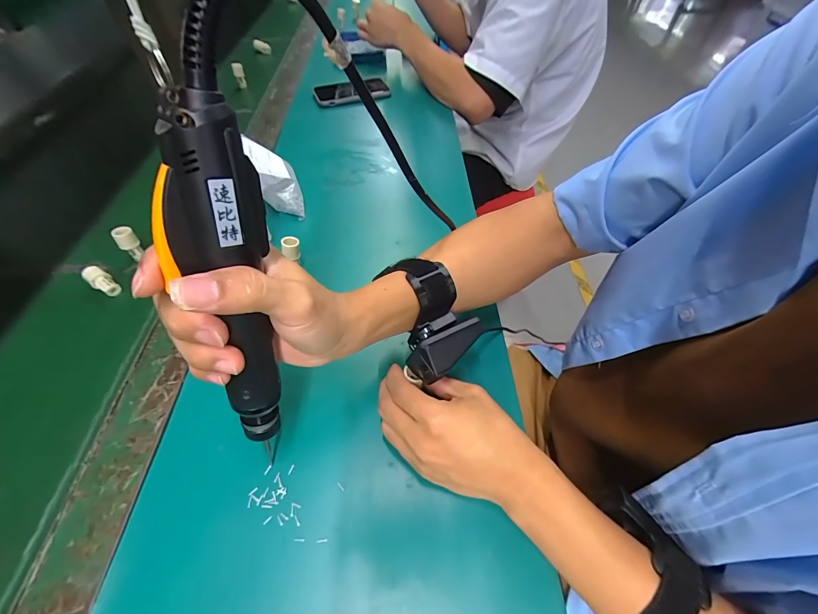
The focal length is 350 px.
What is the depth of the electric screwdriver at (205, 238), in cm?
19.2
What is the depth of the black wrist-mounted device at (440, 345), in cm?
27.8
